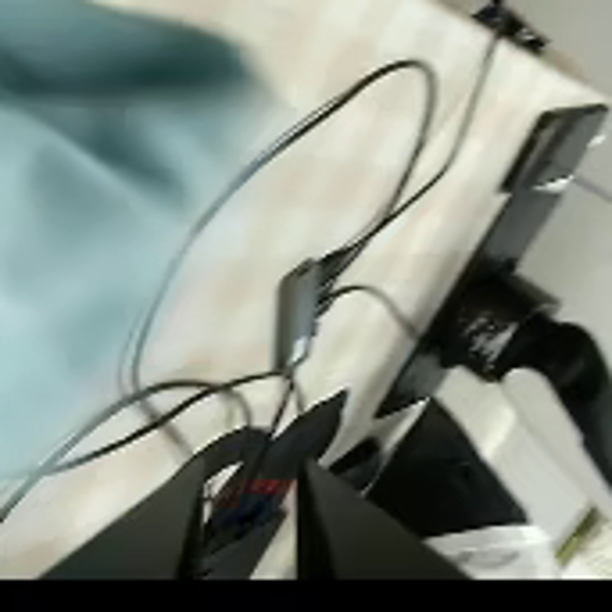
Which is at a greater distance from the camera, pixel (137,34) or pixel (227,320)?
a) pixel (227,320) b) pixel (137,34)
a) pixel (227,320)

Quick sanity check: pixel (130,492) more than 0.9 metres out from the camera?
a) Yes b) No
b) No

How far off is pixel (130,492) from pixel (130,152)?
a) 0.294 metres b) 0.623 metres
a) 0.294 metres

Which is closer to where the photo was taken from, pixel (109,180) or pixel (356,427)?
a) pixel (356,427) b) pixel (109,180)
b) pixel (109,180)

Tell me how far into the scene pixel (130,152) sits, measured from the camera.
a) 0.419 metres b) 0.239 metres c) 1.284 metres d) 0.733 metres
a) 0.419 metres

